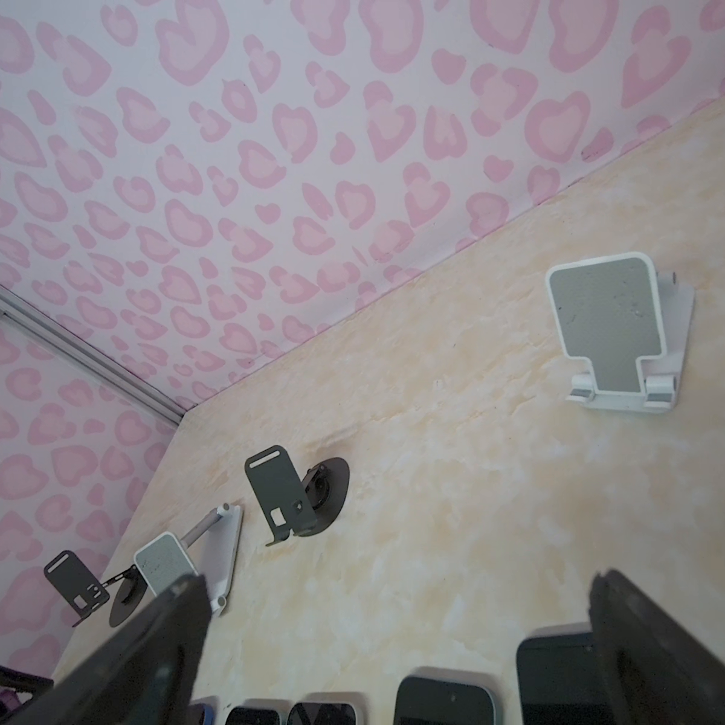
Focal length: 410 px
Operator: Robot, how far are your fingertips from the phone seen at x=429, y=701?
Options: 65 mm | 118 mm | 213 mm | 386 mm
Robot: 213 mm
